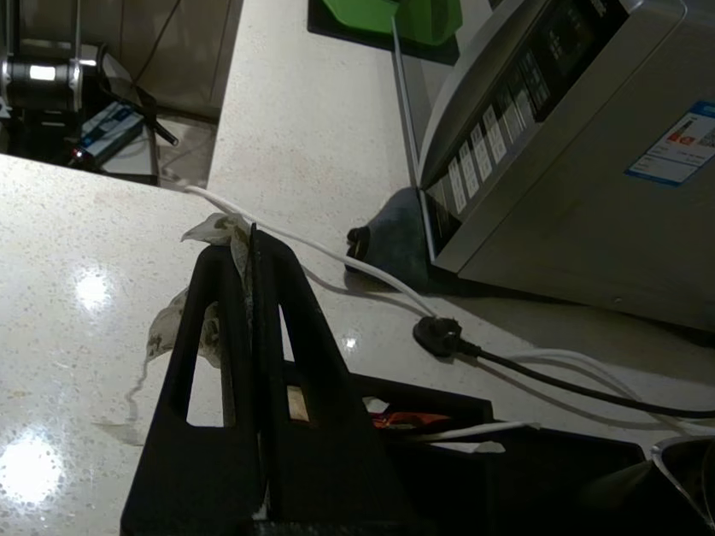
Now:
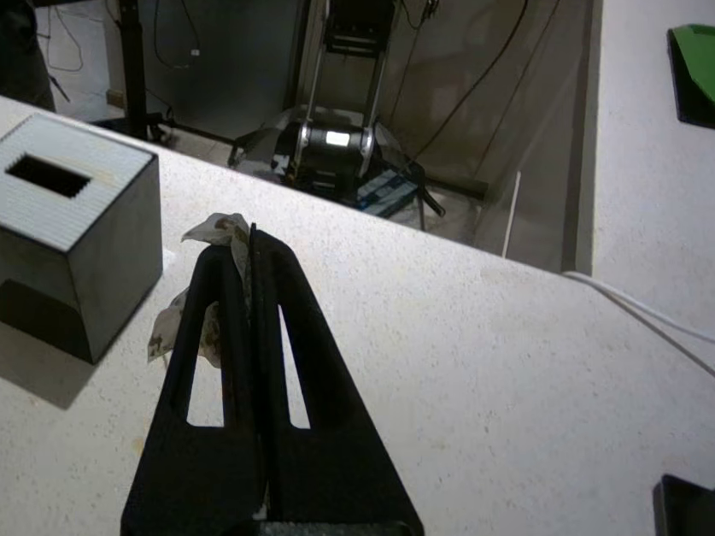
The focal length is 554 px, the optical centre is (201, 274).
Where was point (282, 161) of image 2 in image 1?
[4, 103]
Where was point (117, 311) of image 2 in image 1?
out of view
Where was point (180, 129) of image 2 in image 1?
out of view
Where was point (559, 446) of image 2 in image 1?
[145, 368]
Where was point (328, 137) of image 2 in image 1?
[32, 72]
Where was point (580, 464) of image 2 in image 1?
[163, 382]
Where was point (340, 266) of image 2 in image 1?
out of view
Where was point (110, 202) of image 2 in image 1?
out of view
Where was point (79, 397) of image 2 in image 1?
out of view
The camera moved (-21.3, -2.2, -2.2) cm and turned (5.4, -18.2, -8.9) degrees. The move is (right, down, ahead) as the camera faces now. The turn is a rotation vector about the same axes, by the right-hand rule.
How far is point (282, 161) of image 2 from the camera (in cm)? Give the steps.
Match in image 1: (4, 103)
Lens distortion: small
With the camera's turn undone = (4, 103) rotated by (-5.4, 18.2, 8.9) degrees = (212, 153)
Shift in x = 212 - 282 = -70 px
Pixels from centre = 212 - 201 = 11 px
Depth = (focal length * move right - pixels from centre * move ahead) / shift = (554 * (-21.3) - 11 * (-2.2)) / (-70) = (-11800.2 - (-24.2)) / (-70) = -11776 / (-70) = 168.2 cm
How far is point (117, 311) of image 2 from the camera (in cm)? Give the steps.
Match in image 1: out of view, so can't triangulate
Depth by eye ~ 50.2 cm
